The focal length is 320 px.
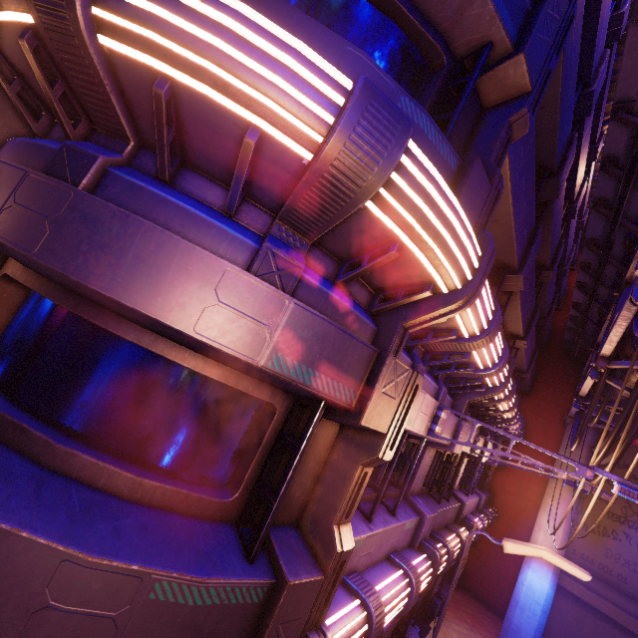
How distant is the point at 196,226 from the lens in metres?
2.88

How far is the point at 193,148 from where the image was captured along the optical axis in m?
2.86

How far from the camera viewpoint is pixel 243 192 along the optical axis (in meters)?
3.04

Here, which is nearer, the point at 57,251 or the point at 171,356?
the point at 57,251

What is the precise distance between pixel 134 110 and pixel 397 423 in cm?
392

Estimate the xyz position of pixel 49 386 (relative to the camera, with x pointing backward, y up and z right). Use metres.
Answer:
(-3.02, -0.64, -2.55)

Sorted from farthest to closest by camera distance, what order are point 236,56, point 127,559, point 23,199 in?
point 23,199
point 127,559
point 236,56

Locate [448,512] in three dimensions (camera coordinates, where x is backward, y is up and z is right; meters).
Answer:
(-9.59, -5.83, 3.88)

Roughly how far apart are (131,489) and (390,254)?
10.4 feet

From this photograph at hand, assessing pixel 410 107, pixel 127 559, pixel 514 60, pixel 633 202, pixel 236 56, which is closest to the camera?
pixel 236 56

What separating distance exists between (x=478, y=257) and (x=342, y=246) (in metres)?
1.64

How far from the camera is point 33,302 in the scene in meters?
3.42

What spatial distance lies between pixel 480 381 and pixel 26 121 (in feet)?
27.3

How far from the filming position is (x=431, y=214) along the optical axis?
2887 millimetres

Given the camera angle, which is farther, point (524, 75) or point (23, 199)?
point (524, 75)

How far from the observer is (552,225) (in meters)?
10.4

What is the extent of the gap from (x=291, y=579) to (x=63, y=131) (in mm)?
4744

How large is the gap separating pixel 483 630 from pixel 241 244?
20831mm

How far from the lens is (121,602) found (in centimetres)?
233

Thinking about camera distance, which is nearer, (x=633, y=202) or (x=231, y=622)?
(x=231, y=622)

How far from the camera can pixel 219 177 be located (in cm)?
305

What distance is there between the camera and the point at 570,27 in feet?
14.9

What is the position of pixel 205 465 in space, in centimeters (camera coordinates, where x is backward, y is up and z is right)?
(-323, -148, -115)
